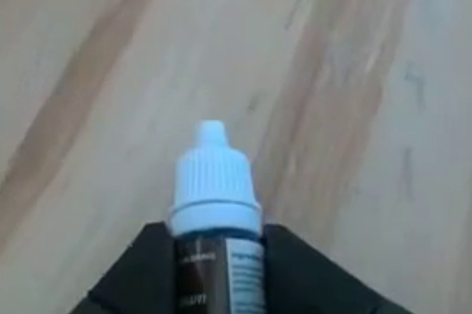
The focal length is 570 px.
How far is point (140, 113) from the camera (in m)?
0.115
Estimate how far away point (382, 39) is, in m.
0.125
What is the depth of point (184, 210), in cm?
9.7
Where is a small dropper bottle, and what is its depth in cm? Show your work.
Pixel: (218, 212)
Edges: (175, 252), (262, 248)
Apparent span = √((262 - 175)² + (252 - 248)²) = 87 px
Real span ≈ 1.4 cm
Depth = focal length × real span / apparent span = 570 × 1.4 / 87 = 9.2 cm
